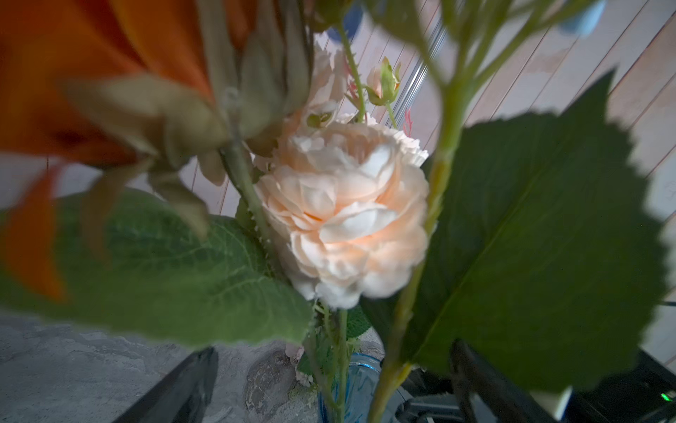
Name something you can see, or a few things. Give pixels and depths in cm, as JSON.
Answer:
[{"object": "peach roses", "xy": [344, 219], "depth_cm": 8.9}]

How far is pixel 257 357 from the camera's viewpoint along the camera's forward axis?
0.412m

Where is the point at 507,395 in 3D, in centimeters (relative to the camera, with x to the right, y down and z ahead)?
(4.8, 4.5, 6.4)

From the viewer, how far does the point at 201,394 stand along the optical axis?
0.272 ft

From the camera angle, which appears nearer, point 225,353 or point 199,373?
point 199,373

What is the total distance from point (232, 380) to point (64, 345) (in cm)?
22.0

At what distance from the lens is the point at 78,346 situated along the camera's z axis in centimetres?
31.5

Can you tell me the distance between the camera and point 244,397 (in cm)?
35.5

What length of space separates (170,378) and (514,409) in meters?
0.098

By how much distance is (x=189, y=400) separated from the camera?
0.077 metres

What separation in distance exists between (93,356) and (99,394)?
5.2cm

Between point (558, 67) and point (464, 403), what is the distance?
81.6 cm

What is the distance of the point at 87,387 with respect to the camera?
0.943ft

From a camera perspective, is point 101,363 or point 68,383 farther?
point 101,363

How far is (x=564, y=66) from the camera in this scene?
0.571 m

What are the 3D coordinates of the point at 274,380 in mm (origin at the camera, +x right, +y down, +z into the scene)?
(-95, 252, 394)

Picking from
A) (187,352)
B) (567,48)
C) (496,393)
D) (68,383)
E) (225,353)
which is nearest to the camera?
(496,393)

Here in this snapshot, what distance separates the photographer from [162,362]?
1.125ft
